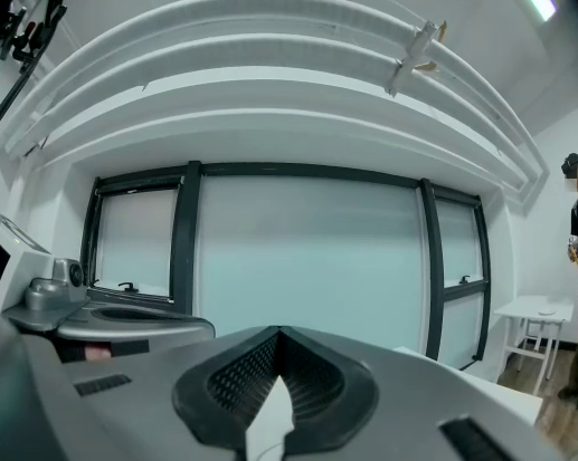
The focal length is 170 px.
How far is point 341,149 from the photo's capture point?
3.038 feet

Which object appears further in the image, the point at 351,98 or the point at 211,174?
the point at 211,174

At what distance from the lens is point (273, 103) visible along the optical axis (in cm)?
82.7

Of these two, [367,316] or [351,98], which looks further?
[367,316]

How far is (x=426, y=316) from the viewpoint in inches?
39.49

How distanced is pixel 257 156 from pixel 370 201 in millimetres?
816

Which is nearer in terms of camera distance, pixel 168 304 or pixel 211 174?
pixel 168 304

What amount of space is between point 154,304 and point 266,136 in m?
1.126

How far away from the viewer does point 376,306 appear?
995 mm

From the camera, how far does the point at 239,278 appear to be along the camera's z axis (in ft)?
3.052

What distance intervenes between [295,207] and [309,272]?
16.40 inches

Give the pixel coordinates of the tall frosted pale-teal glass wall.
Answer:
[309,252]

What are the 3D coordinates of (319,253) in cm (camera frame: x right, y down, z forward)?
(18.6, 14.2, 102.1)

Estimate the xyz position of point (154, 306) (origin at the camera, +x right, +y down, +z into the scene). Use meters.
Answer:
(-0.771, 0.428, 0.746)

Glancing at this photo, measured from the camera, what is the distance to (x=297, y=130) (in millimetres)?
793

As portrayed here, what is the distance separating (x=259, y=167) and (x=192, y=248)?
64.7cm

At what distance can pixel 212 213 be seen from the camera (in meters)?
0.993

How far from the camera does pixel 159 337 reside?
7.4 centimetres
